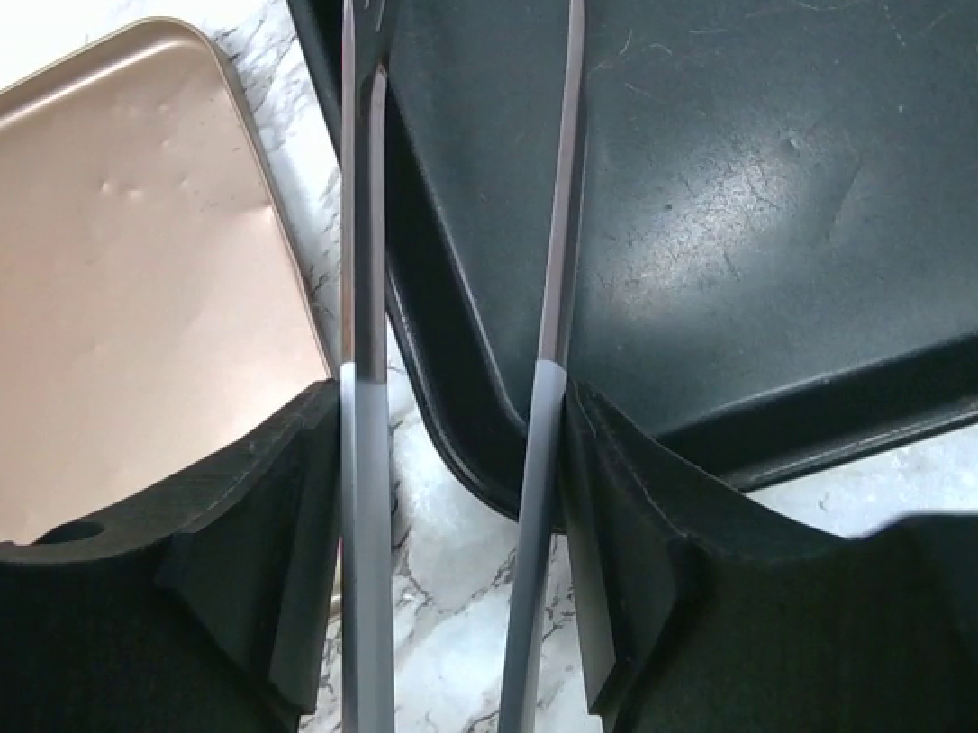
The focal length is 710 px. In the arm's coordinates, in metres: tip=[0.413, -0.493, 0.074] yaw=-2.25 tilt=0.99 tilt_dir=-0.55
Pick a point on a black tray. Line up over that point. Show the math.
Black tray: pixel (818, 278)
Spot straight below the gripper: (490, 395)
Error right in the picture ≈ 0.084 m
Error up in the picture ≈ 0.029 m
Picture right, in the arm's axes = (cos(yaw), sin(yaw)) = (cos(-2.25), sin(-2.25)) = (-0.628, -0.778)
Picture up, in the arm's axes = (-sin(yaw), cos(yaw)) = (0.778, -0.628)
Move = error right × picture right + error up × picture up = 0.084 × (-0.628, -0.778) + 0.029 × (0.778, -0.628) = (-0.030, -0.084) m
Goal = tip + move = (0.413, -0.493) + (-0.030, -0.084) = (0.383, -0.577) m
Length of the move = √((-0.030)² + (-0.084)²) = 0.089 m
Lined up before the move (within 0.02 m)? 0.089 ≥ 0.02, so no
